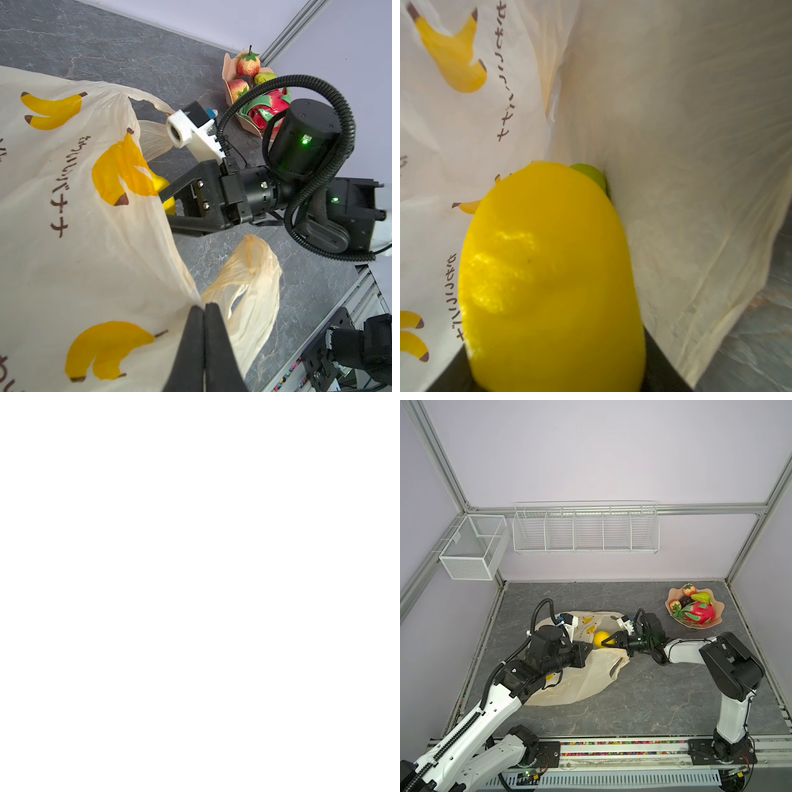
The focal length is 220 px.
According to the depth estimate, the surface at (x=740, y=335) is 14 centimetres from the camera.
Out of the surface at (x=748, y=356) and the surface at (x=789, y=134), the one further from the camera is the surface at (x=748, y=356).
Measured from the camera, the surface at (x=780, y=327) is 12 centimetres away.
